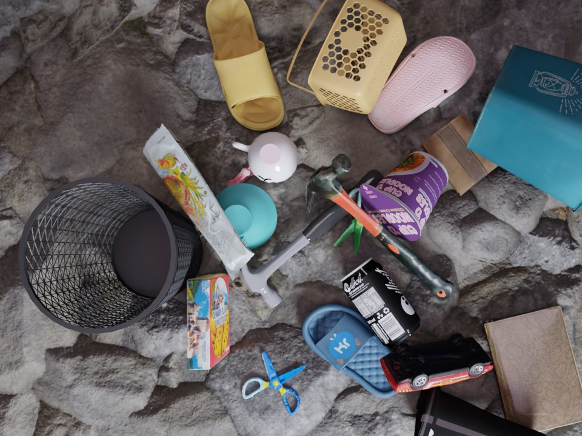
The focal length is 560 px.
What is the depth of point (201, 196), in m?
0.923
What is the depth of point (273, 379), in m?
0.996
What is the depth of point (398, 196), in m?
0.905
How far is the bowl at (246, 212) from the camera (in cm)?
98.6
